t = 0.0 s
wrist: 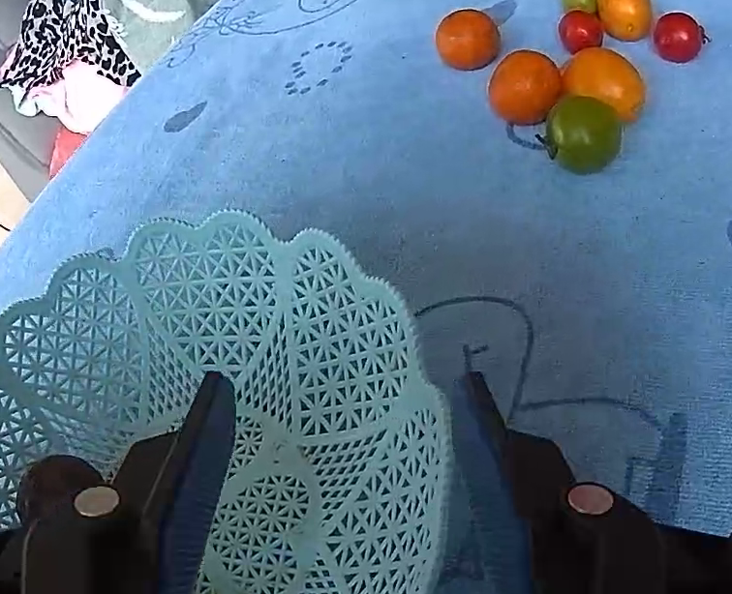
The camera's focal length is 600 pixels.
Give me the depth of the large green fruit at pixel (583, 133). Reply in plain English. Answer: Somewhere near 24.0 cm.
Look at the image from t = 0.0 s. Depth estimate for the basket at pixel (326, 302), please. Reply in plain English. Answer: That's 21.1 cm.
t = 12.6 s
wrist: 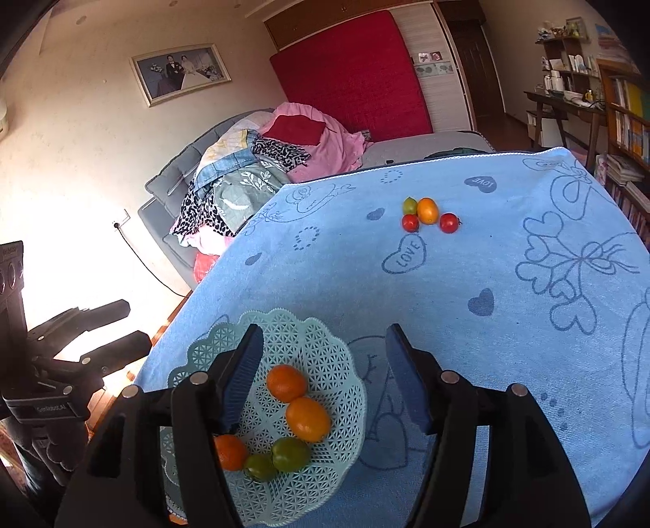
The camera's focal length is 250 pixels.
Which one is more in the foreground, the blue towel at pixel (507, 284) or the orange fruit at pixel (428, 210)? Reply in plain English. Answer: The blue towel, by the look of it.
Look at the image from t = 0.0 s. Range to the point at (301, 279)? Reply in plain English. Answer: It's 21.7 cm away.
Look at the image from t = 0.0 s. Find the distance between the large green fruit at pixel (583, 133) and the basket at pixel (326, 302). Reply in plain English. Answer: They're about 13.3 cm apart.
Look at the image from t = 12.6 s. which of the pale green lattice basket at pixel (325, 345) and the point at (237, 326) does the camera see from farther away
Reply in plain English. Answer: Farther: the point at (237, 326)
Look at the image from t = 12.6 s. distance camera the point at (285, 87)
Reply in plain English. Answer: 283.9 cm.
